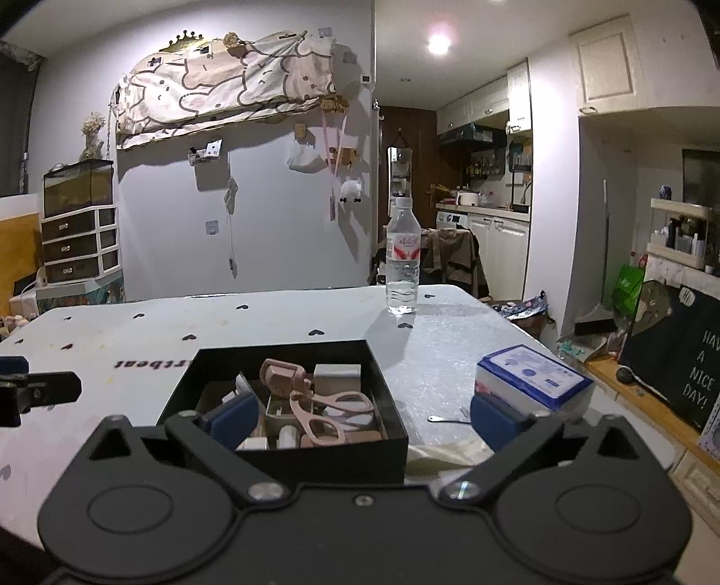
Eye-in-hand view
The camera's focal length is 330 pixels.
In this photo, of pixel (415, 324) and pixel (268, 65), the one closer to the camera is pixel (415, 324).
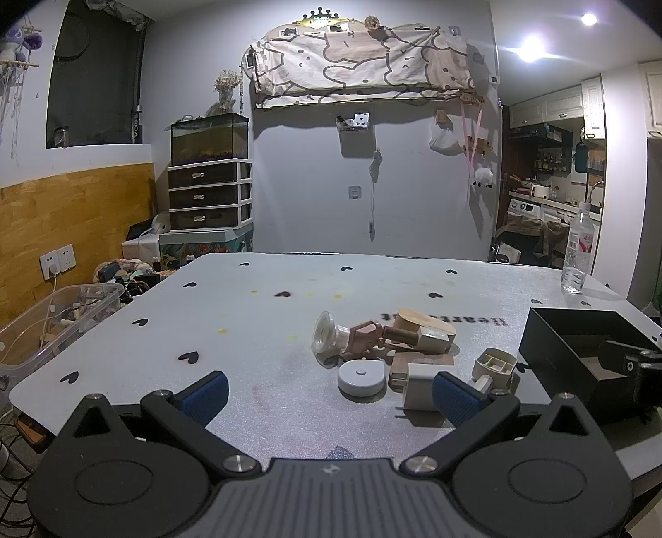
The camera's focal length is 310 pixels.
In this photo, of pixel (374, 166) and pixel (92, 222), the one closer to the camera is pixel (92, 222).
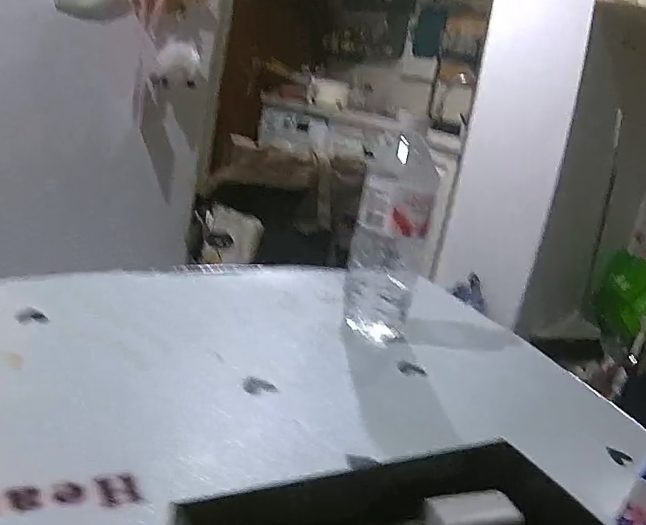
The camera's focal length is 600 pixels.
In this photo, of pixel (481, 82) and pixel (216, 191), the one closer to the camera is pixel (216, 191).
